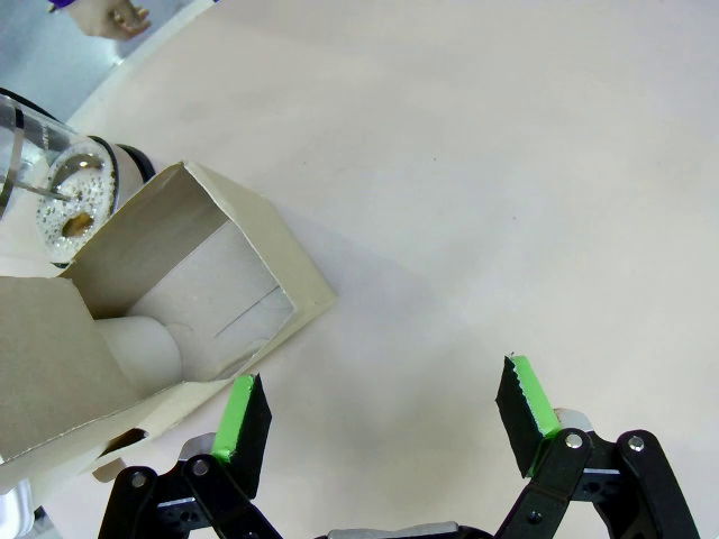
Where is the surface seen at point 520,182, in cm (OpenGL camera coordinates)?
(9.9, 5.7, -23.2)

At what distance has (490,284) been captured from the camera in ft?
0.766

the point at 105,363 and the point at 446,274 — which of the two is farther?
the point at 446,274

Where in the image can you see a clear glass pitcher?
(45,179)

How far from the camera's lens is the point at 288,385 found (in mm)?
251

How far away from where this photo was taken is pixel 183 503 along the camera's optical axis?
0.088 meters

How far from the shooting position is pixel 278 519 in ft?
0.818

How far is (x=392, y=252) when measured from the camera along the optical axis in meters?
0.244

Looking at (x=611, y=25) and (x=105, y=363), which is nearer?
(x=105, y=363)

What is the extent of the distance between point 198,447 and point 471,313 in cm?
17.4

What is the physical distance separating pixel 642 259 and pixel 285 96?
0.854 feet

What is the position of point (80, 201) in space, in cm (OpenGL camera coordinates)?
(-16.3, 4.3, -19.7)

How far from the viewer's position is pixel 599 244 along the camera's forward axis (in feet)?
0.731

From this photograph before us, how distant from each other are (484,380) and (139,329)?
21.9cm

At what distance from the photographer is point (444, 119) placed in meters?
0.241

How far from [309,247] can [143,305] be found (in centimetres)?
13.4

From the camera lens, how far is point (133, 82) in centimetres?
28.1

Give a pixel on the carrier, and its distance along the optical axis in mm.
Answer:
(214,257), 261 mm

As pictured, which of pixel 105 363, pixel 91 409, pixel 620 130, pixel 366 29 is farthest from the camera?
pixel 366 29
